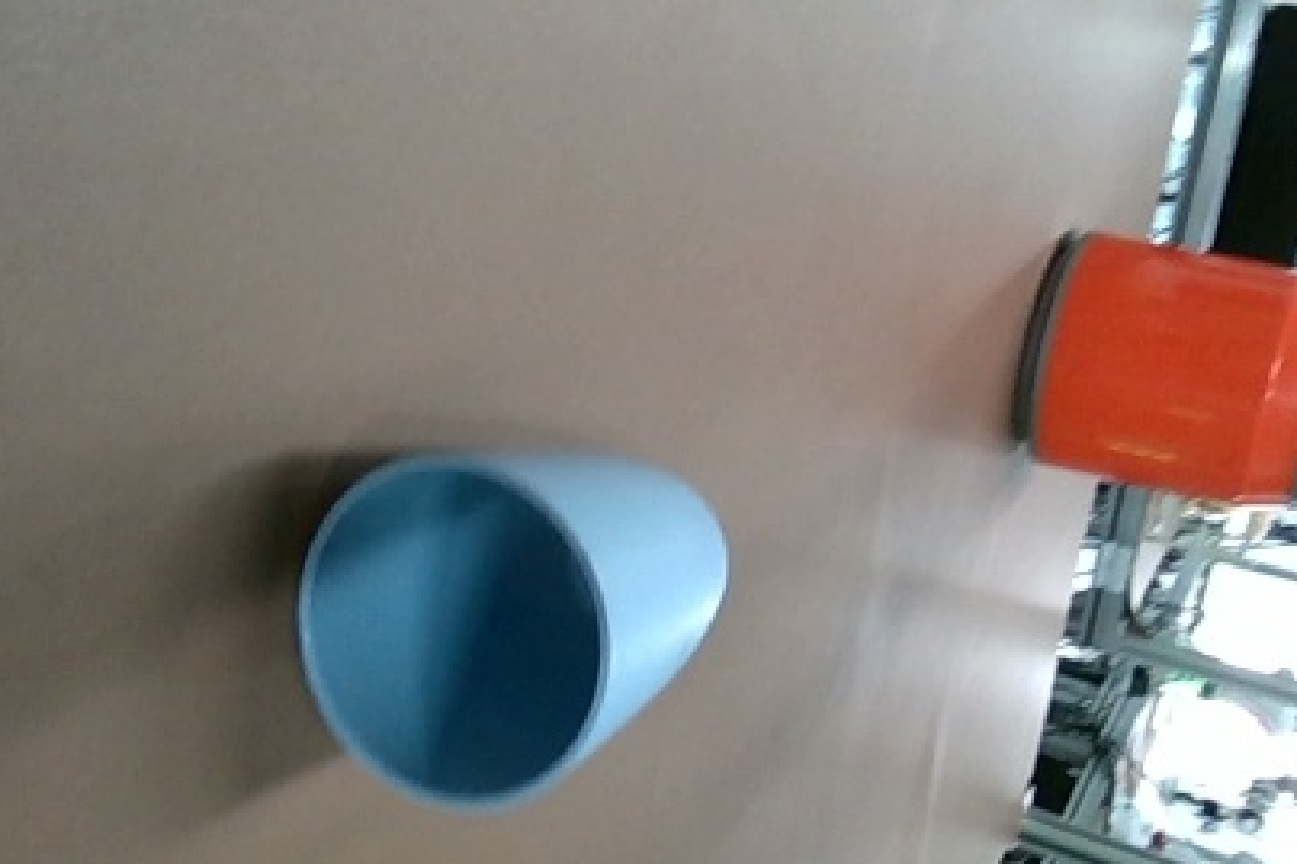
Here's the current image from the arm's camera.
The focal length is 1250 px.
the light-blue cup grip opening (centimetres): 9.3
